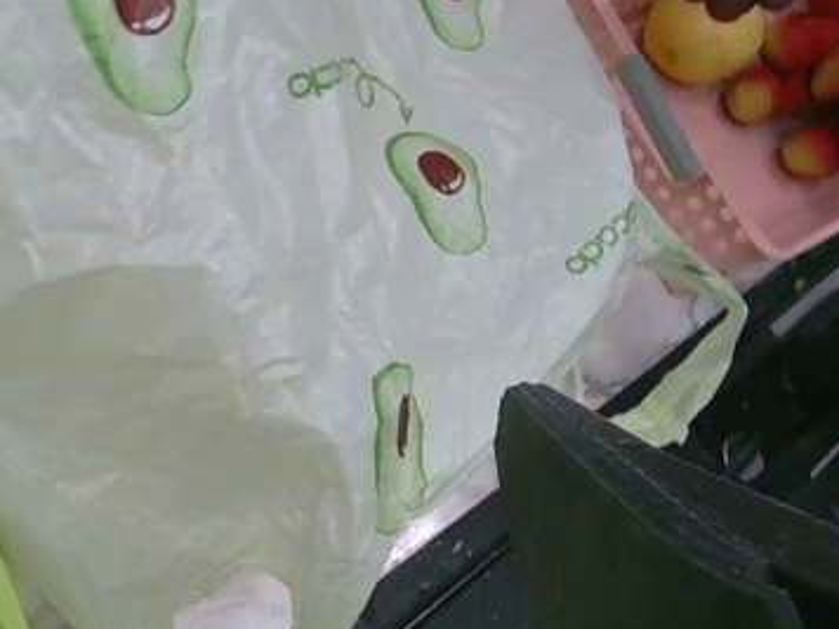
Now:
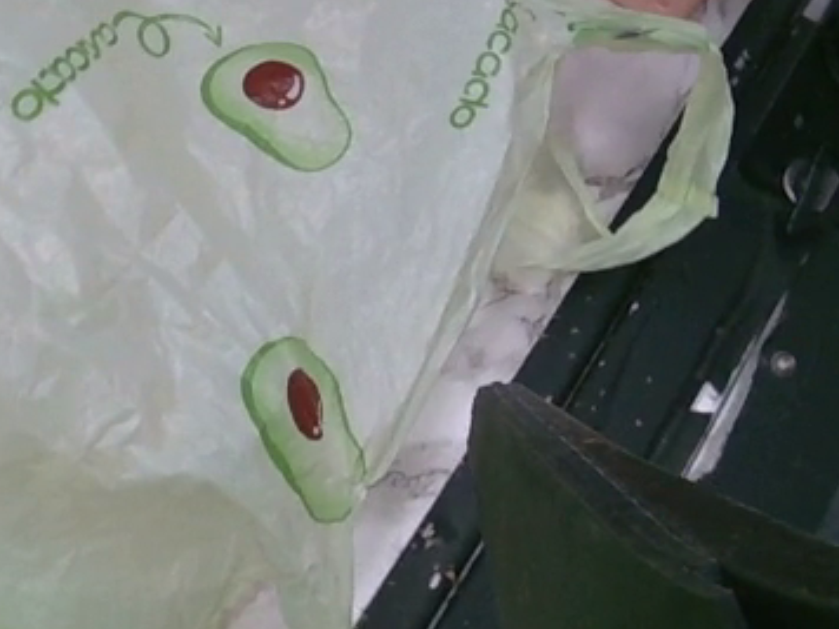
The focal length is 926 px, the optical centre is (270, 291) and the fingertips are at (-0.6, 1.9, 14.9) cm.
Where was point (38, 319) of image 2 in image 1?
[262, 249]
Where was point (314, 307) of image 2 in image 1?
[421, 355]
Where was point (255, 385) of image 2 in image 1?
[382, 388]
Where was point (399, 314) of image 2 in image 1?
[484, 392]
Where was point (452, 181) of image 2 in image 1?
[554, 308]
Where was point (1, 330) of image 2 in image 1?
[234, 243]
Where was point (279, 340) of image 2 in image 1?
[402, 364]
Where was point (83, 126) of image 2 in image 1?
[329, 123]
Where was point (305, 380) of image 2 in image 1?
[408, 405]
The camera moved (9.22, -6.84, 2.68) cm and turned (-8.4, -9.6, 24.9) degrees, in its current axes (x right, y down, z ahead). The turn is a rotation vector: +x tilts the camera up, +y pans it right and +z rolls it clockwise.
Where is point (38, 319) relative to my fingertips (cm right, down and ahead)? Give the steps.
In image 1: (262, 249)
Lens distortion: small
Without the rotation = (262, 249) rotated by (8.4, 9.6, -24.9) degrees = (368, 88)
Shift in x = 368 - 38 = 330 px
Pixels from centre = 368 - 270 = 98 px
Depth = (focal length × move right - pixels from centre × move ahead) / shift = (926 × 9.22 - 98 × 2.68) / 330 = (8537.72 - 262.64) / 330 = 8275.08 / 330 = 25.1 cm
Right of the camera = (x - centre x) × depth / focal length = (38 - 270) × 25.1 / 926 = -6.3 cm
Down from the camera = (y - centre y) × depth / focal length = (319 - 291) × 25.1 / 926 = 0.8 cm
Offset = (right, down, depth) - fingertips = (-6.3, 0.8, 25.1) - (-0.6, 1.9, 14.9) = (-5.7, -1.1, 10.2) cm
Between the fingers? no
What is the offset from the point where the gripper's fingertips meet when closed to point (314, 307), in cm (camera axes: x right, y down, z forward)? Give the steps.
In image 1: (421, 355)
Lens distortion: small
Without the rotation = (421, 355) rotated by (8.4, 9.6, -24.9) degrees = (567, 115)
Shift in x = 567 - 314 = 253 px
Pixels from centre = 567 - 270 = 297 px
Depth = (focal length × move right - pixels from centre × move ahead) / shift = (926 × 9.22 - 297 × 2.68) / 253 = (8537.72 - 795.96) / 253 = 7741.76 / 253 = 30.6 cm
Right of the camera = (x - centre x) × depth / focal length = (314 - 270) × 30.6 / 926 = 1.5 cm
Down from the camera = (y - centre y) × depth / focal length = (307 - 291) × 30.6 / 926 = 0.5 cm
Offset = (right, down, depth) - fingertips = (1.5, 0.5, 30.6) - (-0.6, 1.9, 14.9) = (2.1, -1.4, 15.7) cm
Between the fingers? no
